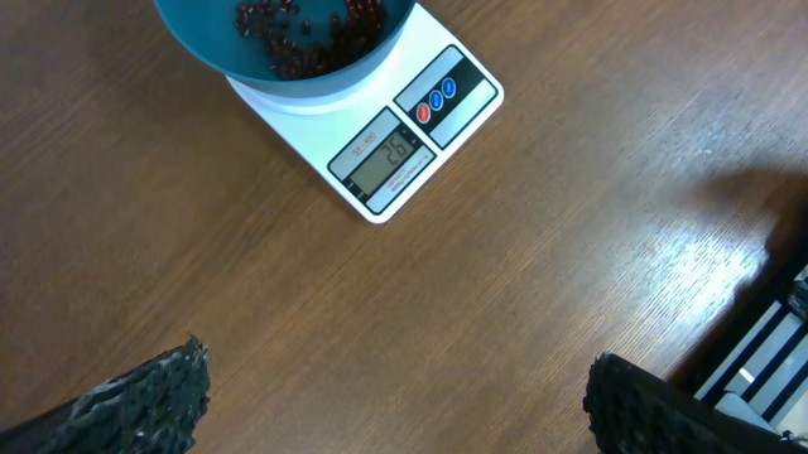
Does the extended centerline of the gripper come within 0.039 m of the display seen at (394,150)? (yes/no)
yes
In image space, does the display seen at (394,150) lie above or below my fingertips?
above
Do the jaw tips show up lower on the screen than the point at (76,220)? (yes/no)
yes
